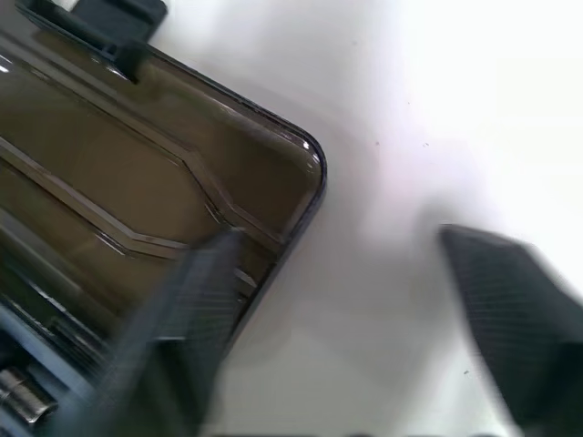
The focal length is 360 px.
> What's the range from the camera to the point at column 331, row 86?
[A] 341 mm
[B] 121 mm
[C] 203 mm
B
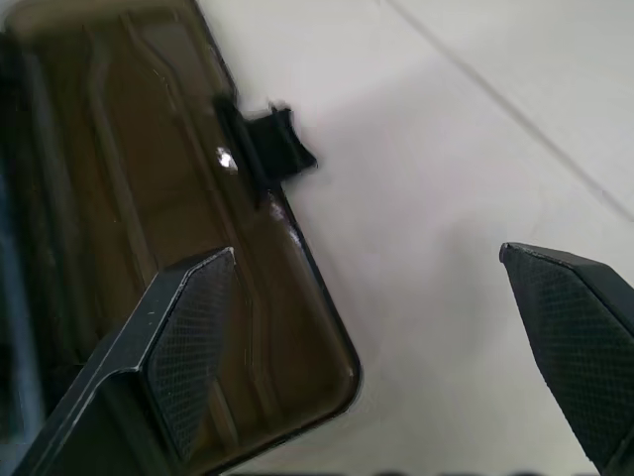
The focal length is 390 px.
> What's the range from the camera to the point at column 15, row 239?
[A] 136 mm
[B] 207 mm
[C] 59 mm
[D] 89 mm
A
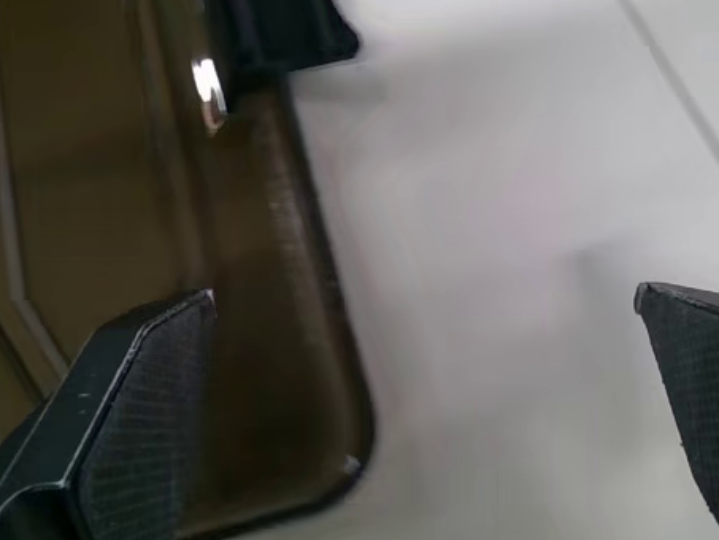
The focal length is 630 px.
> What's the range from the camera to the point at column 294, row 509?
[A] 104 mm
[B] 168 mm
A
